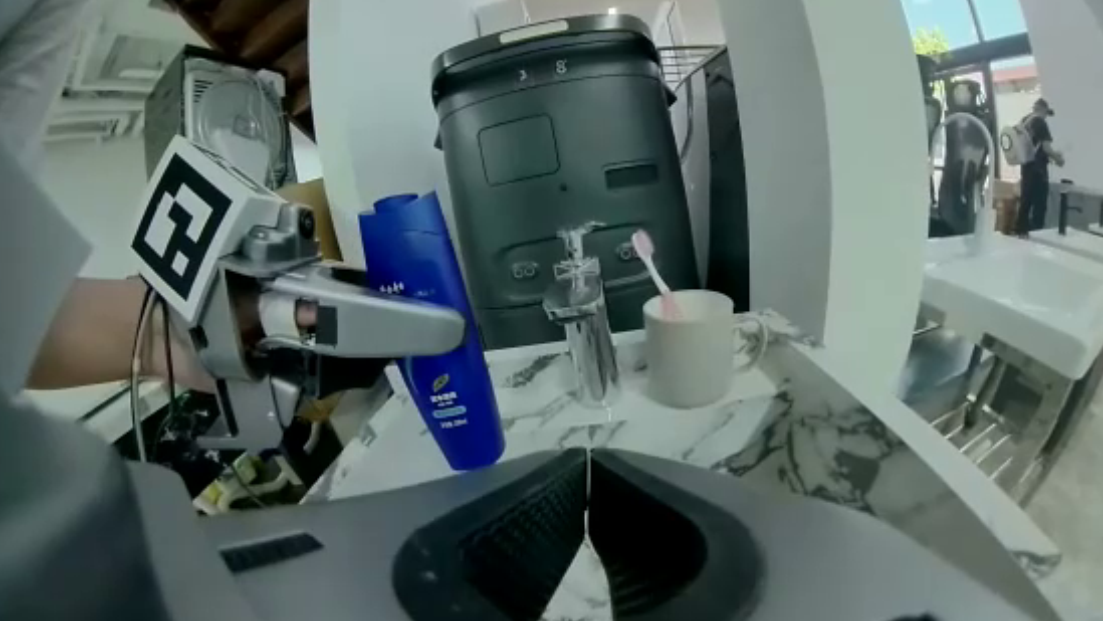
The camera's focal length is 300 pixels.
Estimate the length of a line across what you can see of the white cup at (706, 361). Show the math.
Physical span ≈ 11.4 cm
Opposite edges: (701, 289), (710, 403)
Apparent span = sqrt((710 - 701)^2 + (403 - 289)^2) = 114 px
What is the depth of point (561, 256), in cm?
64.5
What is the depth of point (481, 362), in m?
0.176
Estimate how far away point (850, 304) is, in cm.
34.5
